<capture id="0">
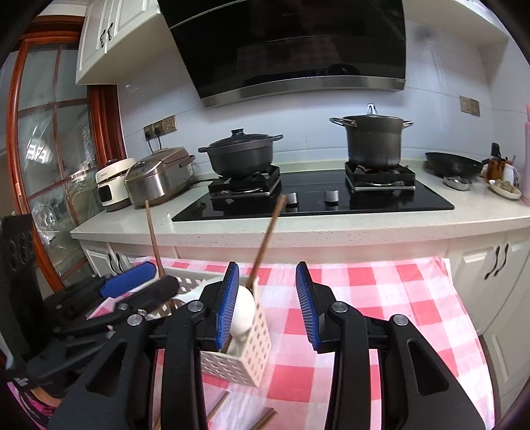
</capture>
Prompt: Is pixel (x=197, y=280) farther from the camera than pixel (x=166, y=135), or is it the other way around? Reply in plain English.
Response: Of pixel (x=197, y=280) and pixel (x=166, y=135), the more remote from the camera is pixel (x=166, y=135).

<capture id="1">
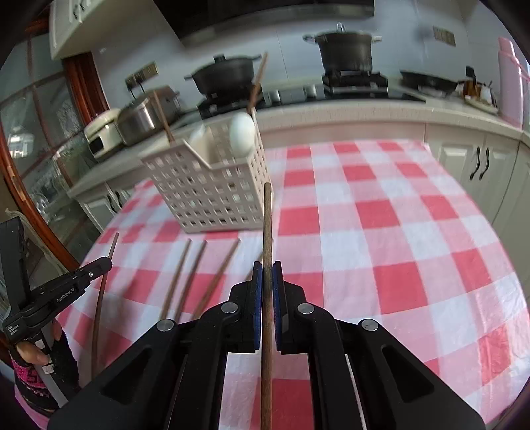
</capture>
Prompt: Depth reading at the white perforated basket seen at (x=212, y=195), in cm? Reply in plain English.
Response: The distance between the camera and the white perforated basket seen at (x=212, y=195) comes out to 25.1 centimetres.

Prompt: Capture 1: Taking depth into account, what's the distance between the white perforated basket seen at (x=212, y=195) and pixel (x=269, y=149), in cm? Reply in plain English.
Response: The white perforated basket seen at (x=212, y=195) and pixel (x=269, y=149) sit about 29.8 centimetres from each other.

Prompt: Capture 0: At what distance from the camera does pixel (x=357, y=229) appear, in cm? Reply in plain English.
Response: The distance between the camera and pixel (x=357, y=229) comes out to 37.2 centimetres.

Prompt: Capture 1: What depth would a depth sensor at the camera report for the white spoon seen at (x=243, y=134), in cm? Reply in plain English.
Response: From where the picture was taken, the white spoon seen at (x=243, y=134) is about 23.3 centimetres away.

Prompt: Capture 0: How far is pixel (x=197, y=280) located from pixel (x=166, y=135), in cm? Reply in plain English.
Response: Pixel (x=166, y=135) lies at a distance from pixel (x=197, y=280) of about 106.8 centimetres.

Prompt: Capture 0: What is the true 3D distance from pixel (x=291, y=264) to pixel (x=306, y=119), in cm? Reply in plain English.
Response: The actual distance between pixel (x=291, y=264) and pixel (x=306, y=119) is close to 68.3 centimetres.

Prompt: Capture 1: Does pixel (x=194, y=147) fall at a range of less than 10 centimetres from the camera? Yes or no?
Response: no

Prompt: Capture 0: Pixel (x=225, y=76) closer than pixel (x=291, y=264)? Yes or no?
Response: no

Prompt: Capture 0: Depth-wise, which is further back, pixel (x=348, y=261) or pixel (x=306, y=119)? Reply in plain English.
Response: Of pixel (x=348, y=261) and pixel (x=306, y=119), the camera is farther from pixel (x=306, y=119).

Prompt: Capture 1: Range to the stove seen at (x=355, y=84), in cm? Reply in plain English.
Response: The image puts the stove seen at (x=355, y=84) at a depth of 51.5 centimetres.

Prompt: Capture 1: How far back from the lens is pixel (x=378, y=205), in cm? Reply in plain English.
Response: Judging by eye, pixel (x=378, y=205) is 26.5 centimetres from the camera.

